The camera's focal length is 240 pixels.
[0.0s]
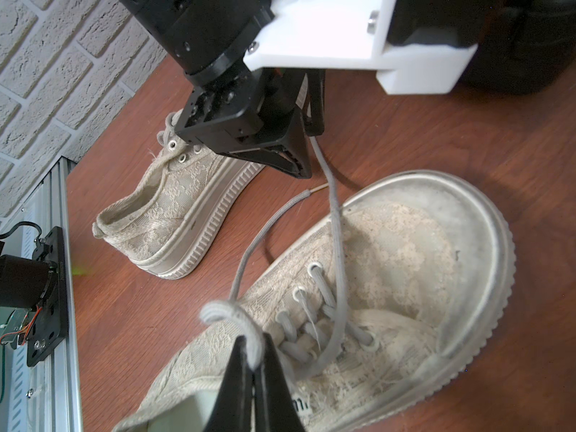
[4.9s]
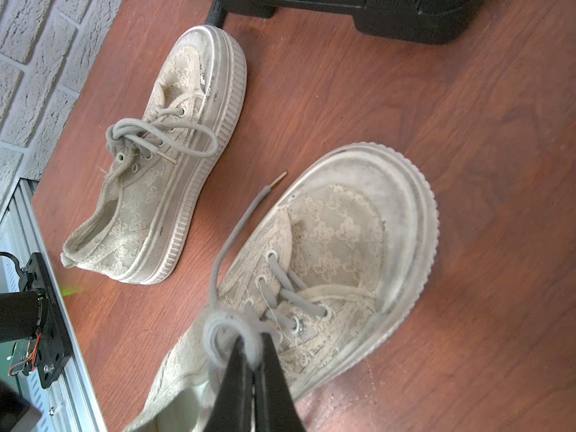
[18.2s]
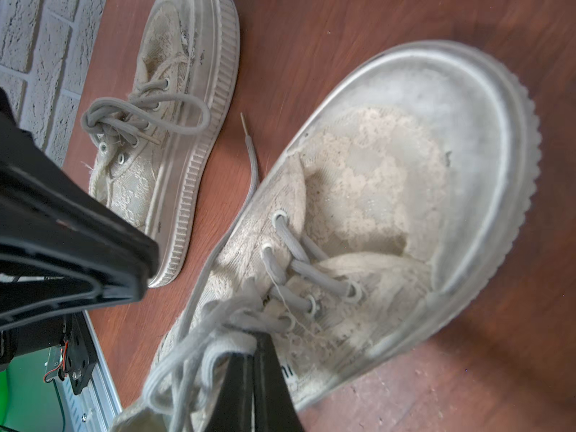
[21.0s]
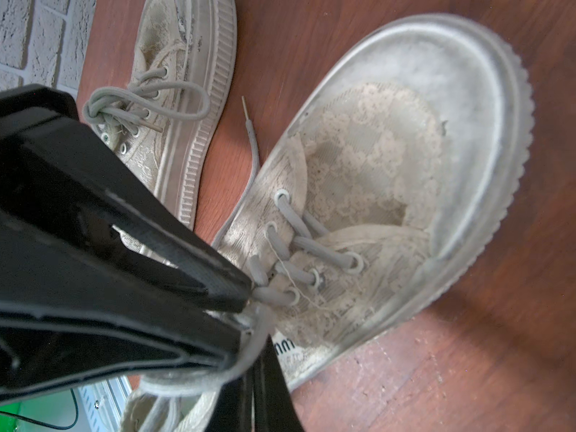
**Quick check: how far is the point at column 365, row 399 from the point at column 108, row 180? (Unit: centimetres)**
16.0

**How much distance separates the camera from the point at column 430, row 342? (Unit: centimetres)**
13.0

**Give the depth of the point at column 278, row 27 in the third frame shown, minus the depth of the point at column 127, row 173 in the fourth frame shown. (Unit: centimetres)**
9.9

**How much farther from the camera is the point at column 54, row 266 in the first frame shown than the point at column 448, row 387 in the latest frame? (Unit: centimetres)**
18.9

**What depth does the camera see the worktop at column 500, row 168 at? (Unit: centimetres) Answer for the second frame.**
15.4

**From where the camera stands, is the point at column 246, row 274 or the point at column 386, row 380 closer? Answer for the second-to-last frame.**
point at column 246, row 274

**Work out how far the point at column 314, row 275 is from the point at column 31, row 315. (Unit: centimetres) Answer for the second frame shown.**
42.9

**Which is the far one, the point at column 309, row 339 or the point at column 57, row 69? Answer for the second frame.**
point at column 57, row 69

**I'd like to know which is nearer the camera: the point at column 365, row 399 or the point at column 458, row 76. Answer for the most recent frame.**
point at column 458, row 76

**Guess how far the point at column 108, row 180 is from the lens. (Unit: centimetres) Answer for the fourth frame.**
6.6

